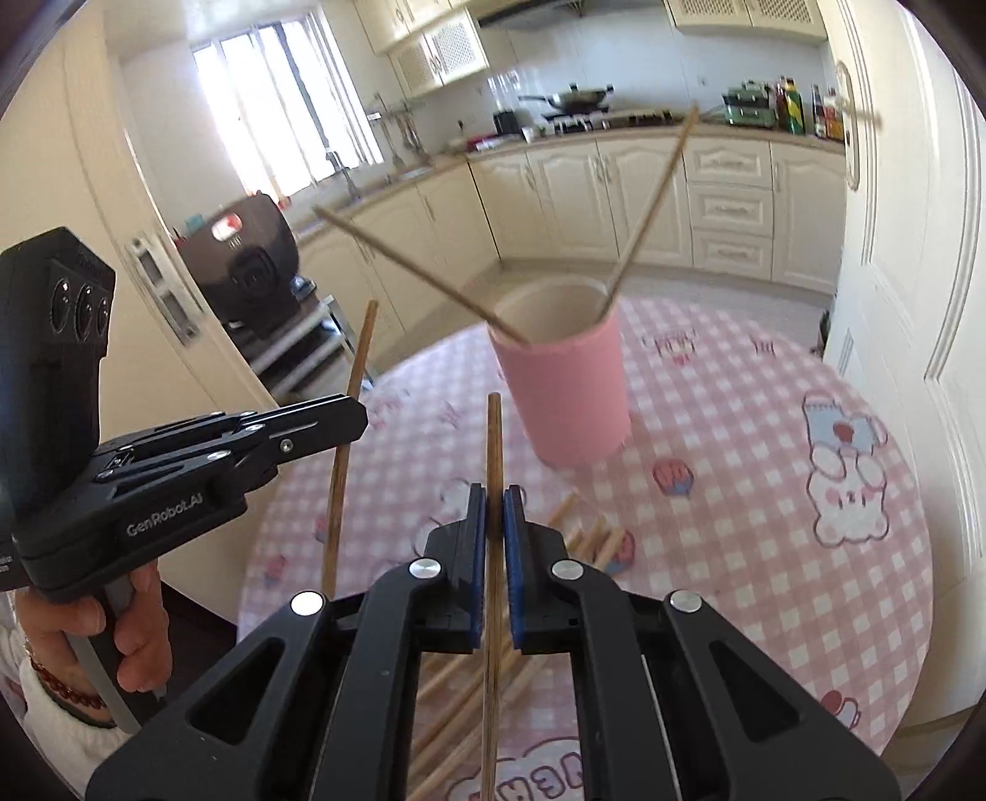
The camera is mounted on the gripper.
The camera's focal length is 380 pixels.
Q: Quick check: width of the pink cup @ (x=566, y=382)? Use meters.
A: roughly 0.072m
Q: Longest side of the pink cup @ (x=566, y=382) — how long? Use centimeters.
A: roughly 13.0cm
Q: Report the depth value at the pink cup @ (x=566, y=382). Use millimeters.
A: roughly 212mm
